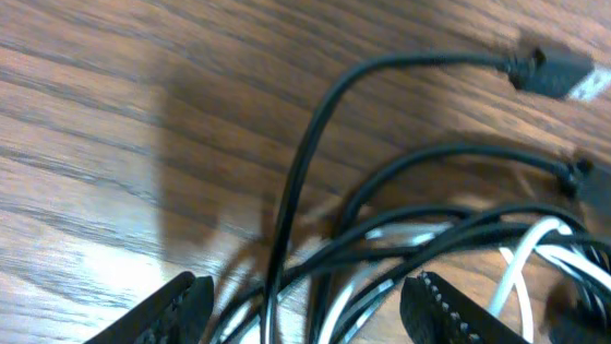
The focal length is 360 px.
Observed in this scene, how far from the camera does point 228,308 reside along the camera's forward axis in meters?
0.118

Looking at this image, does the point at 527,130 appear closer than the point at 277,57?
No

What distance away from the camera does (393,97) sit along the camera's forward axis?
11.9 cm

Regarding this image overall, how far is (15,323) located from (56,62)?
0.078 metres

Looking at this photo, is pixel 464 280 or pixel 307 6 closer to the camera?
pixel 307 6

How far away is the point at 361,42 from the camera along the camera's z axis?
11.4 centimetres

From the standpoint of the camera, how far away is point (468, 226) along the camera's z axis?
120 mm

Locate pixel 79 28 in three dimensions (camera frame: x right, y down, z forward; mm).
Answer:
(-64, -40, 99)

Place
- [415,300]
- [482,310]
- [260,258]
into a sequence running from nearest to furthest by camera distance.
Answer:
[482,310], [415,300], [260,258]

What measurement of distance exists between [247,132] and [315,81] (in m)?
0.027

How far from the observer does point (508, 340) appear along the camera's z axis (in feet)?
0.199

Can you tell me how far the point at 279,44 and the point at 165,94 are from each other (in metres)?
0.038

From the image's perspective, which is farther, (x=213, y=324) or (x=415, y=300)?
(x=213, y=324)

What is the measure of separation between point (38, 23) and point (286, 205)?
87 millimetres

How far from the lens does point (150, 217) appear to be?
0.109m

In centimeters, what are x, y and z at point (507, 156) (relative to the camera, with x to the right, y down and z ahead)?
(7.5, -0.6, 13.0)

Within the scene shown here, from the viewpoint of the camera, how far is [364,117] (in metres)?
0.118

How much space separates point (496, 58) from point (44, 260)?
6.35 inches

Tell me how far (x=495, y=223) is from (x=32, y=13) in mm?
154

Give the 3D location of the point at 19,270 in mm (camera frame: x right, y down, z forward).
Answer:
(-84, 29, 105)

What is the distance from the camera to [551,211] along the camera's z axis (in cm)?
13.1

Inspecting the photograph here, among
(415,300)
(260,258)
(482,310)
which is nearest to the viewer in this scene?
(482,310)

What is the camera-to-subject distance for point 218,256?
0.115 m
